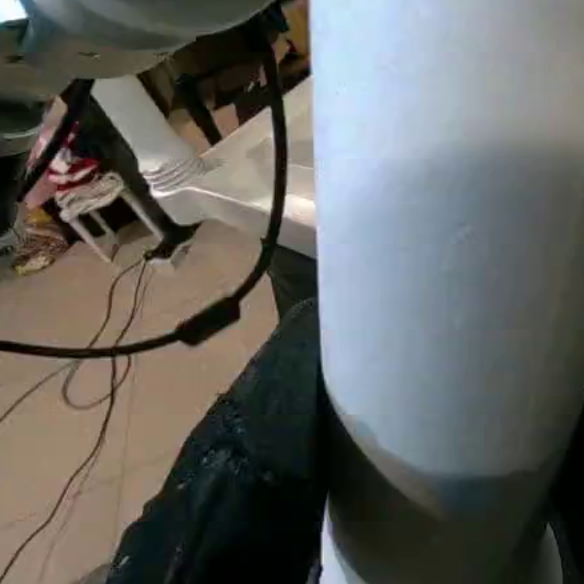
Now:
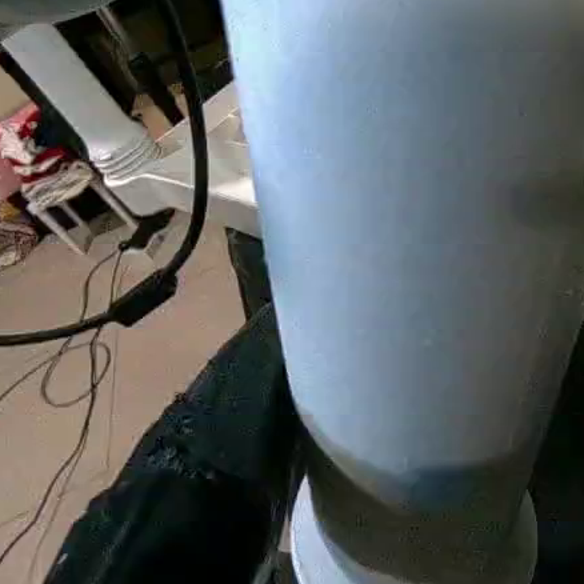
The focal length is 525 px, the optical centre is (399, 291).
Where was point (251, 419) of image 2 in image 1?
on the gripper
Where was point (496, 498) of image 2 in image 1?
on the gripper
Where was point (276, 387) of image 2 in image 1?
on the gripper
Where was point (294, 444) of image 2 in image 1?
on the gripper
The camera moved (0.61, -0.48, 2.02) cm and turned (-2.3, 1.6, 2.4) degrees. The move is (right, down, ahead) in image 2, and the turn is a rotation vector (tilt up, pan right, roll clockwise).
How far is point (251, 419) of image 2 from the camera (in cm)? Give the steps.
In image 1: it moves with the camera, so can't triangulate
Depth by eye ≈ 7.1 cm
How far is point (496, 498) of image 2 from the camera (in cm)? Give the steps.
In image 1: it moves with the camera, so can't triangulate
Depth by eye ≈ 8.0 cm
